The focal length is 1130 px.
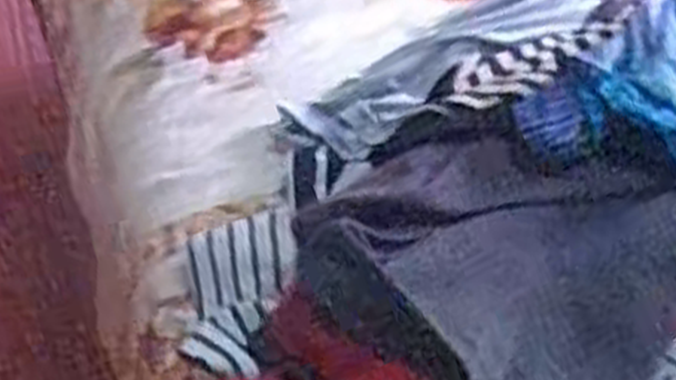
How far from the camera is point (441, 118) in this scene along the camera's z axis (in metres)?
0.660

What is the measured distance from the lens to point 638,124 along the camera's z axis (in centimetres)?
63.8

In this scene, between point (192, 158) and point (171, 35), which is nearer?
point (192, 158)

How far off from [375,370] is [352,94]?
25.2cm

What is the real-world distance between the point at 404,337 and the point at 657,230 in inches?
6.49

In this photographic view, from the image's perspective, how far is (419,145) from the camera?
654mm

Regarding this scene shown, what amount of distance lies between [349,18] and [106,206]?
0.233 metres

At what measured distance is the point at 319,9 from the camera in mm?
882

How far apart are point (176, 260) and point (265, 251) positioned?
6.0cm

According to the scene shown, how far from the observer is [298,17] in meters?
0.866

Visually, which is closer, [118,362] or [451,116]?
[451,116]

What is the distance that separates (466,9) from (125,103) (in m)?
0.261

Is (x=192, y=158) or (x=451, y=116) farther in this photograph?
(x=192, y=158)

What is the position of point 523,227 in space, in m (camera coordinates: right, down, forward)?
(0.103, 0.020, 0.624)

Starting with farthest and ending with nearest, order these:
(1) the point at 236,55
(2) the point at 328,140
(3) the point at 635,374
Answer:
(1) the point at 236,55, (2) the point at 328,140, (3) the point at 635,374

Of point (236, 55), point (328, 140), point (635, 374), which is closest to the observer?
point (635, 374)

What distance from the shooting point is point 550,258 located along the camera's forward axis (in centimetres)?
62.2

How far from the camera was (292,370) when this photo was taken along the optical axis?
1.993 ft

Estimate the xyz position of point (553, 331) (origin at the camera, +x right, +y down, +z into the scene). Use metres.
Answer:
(0.117, 0.077, 0.609)

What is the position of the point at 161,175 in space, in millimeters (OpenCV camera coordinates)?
(-115, -9, 777)

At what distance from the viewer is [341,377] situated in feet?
1.972

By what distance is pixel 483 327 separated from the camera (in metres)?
0.601

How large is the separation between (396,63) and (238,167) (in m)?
0.131
